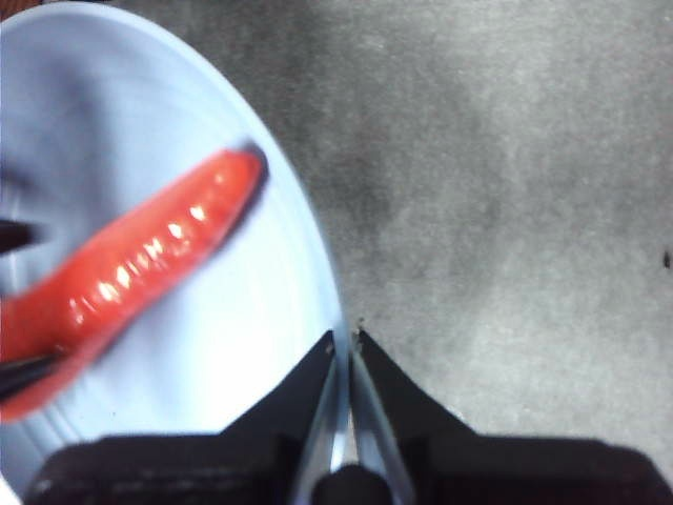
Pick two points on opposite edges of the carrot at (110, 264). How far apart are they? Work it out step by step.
Real size ≈ 3.1 cm
Edge pixels: (89, 238), (144, 307)
Size in the image = √((144 - 89)² + (307 - 238)²) = 88 px
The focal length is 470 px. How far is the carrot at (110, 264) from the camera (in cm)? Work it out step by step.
Depth = focal length · real size / size in the image = 470 · 3.1 / 88 = 16.6 cm
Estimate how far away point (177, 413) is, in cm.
17.4
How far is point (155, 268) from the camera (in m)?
0.16
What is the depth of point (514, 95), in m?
0.18
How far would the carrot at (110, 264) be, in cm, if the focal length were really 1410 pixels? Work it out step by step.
Depth = focal length · real size / size in the image = 1410 · 3.1 / 88 = 49.7 cm
